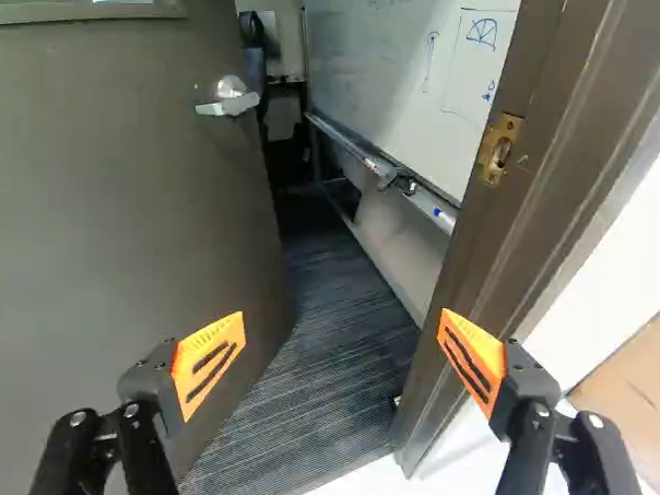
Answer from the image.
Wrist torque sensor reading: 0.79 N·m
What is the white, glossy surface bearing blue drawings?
It is a whiteboard.

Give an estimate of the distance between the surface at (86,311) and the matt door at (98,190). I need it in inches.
8.9

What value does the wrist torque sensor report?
The wrist torque sensor reports 0.79 N·m.

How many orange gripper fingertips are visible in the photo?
There are two orange gripper fingertips visible.

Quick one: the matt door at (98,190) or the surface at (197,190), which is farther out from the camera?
surface at (197,190)

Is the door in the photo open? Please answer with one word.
Yes

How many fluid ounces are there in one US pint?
There are 16 US fluid ounces in one US pint.

